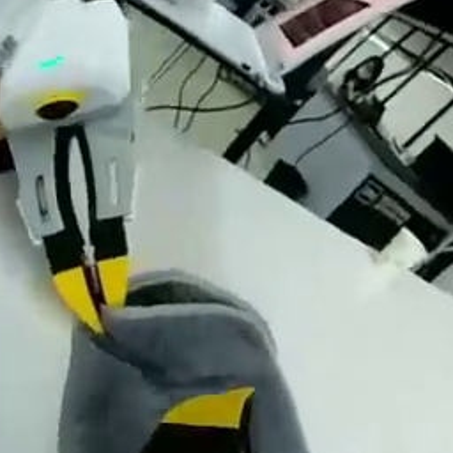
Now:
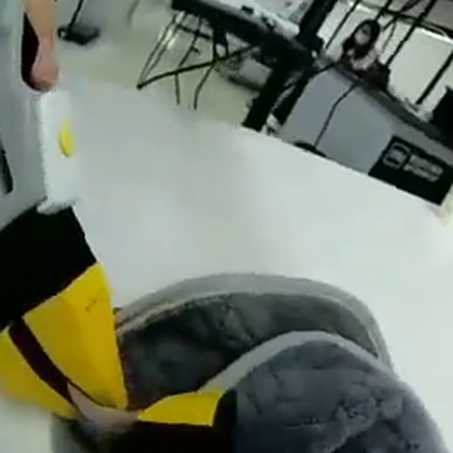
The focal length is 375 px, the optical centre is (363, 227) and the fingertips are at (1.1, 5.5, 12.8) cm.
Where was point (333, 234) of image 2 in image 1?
[272, 263]
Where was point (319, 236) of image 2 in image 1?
[258, 259]
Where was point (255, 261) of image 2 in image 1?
[199, 261]
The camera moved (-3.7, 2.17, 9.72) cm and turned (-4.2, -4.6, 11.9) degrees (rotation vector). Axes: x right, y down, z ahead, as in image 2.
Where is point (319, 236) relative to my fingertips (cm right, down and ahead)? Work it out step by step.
Same point in image 1: (258, 259)
Lens distortion: too large to triangulate
Estimated depth ≈ 31.5 cm
Right of the camera = (x - centre x) × depth / focal length = (319 - 363) × 31.5 / 375 = -3.7 cm
Down from the camera = (y - centre y) × depth / focal length = (236 - 227) × 31.5 / 375 = 0.8 cm
Offset = (right, down, depth) - fingertips = (-3.7, 0.8, 31.5) - (1.1, 5.5, 12.8) = (-4.8, -4.7, 18.7) cm
If I closed now, would that point be between the fingertips? no
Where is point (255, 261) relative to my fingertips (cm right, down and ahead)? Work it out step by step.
Same point in image 1: (199, 261)
Lens distortion: too large to triangulate
Estimated depth ≈ 23.5 cm
Right of the camera ≈ -7.0 cm
Down from the camera ≈ 2.2 cm
Offset = (right, down, depth) - fingertips = (-7.0, 2.2, 23.5) - (1.1, 5.5, 12.8) = (-8.1, -3.3, 10.7) cm
If I closed now, would that point be between the fingertips? no
